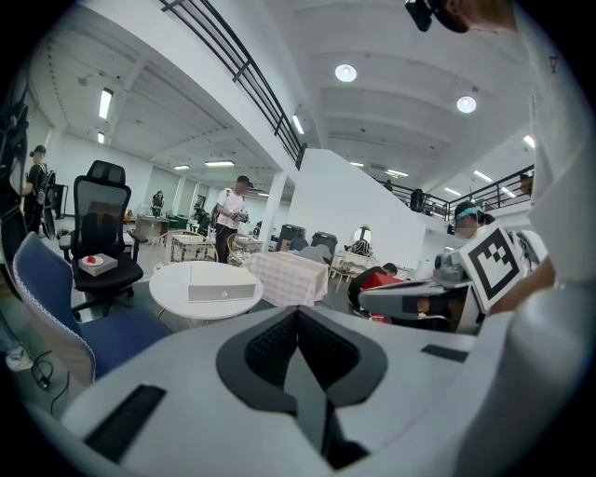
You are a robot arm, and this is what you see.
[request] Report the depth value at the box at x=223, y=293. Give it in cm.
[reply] The depth is 44.2 cm.
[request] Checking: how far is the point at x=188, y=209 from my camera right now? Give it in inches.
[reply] 200.7 in or so.
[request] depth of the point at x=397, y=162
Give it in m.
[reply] Its depth is about 5.738 m.
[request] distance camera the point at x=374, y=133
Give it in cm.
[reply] Somewhere near 456.5 cm.
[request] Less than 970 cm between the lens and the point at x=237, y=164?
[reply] Yes
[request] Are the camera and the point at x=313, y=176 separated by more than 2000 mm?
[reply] Yes
